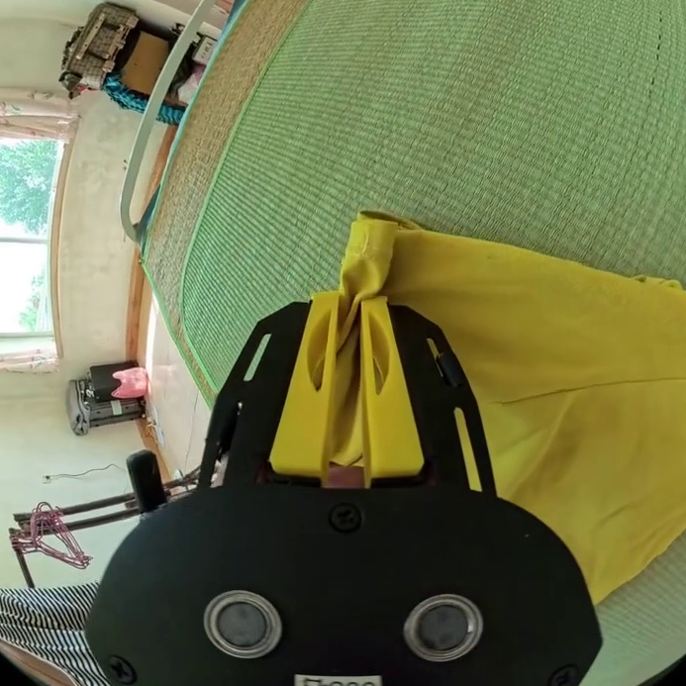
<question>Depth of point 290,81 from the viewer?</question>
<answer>24 cm</answer>
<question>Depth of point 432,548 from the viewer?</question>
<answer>4 cm</answer>
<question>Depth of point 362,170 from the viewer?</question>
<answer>20 cm</answer>
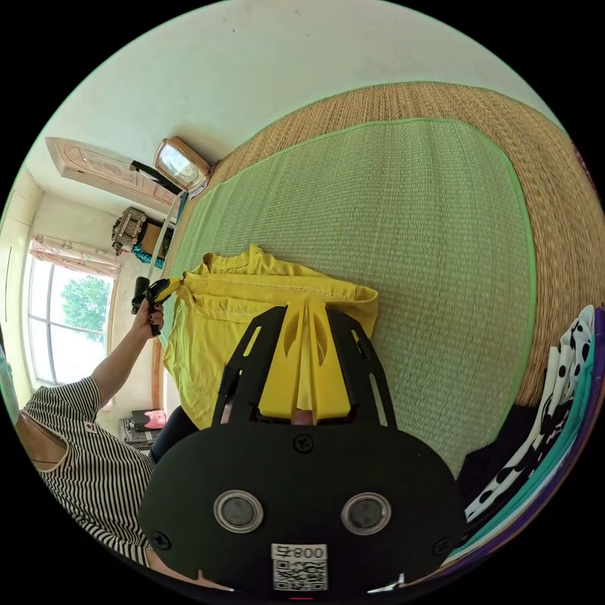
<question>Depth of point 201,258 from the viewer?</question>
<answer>51 cm</answer>
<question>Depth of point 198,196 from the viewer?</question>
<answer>75 cm</answer>
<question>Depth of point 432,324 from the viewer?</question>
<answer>15 cm</answer>
